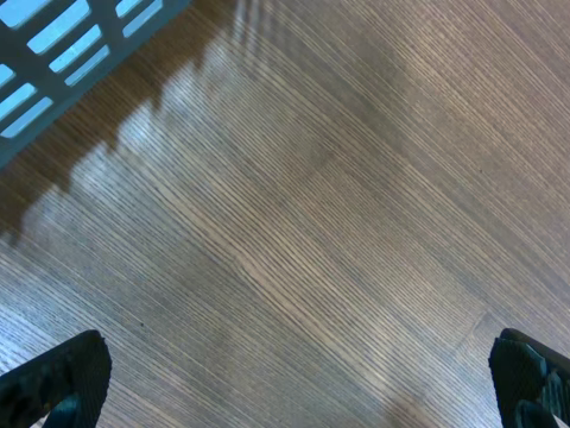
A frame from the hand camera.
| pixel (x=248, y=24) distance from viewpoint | 258 millimeters. |
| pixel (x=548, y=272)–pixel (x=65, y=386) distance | 327 millimeters. |
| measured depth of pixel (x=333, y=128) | 265 millimeters. |
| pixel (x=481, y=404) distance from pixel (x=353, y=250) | 152 millimeters. |
